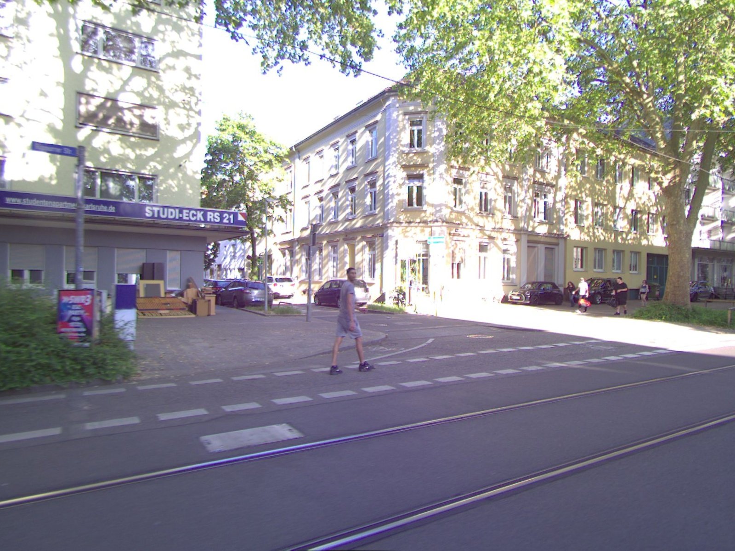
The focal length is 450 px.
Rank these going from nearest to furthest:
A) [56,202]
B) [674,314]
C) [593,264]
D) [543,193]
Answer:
[56,202], [674,314], [543,193], [593,264]

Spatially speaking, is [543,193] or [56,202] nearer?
[56,202]

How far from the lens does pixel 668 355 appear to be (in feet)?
32.7

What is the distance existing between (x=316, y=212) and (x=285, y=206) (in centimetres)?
265

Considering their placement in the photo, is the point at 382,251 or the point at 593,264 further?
the point at 593,264

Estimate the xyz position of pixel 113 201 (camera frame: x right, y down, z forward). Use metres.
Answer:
(-9.52, -2.67, 16.57)

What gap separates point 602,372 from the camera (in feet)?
25.7

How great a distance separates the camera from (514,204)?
3135 cm

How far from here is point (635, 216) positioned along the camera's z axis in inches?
1583

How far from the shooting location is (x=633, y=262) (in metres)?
40.1

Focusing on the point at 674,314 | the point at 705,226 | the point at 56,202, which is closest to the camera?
the point at 56,202

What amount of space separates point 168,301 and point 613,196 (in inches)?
1385

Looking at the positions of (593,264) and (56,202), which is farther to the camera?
(593,264)

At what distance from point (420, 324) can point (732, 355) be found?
8.28m

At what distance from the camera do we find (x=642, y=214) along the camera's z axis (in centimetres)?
4039

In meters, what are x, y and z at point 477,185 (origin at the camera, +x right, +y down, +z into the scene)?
(7.14, -5.64, 29.90)

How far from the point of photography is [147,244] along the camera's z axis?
1844 cm

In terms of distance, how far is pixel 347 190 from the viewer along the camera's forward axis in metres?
32.5

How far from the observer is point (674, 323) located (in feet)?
59.9

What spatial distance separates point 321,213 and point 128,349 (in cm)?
2717

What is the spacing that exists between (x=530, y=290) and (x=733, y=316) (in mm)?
10420

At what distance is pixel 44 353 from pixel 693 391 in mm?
9427

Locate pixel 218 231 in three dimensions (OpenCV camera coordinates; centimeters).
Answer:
(-622, -176, 1863)
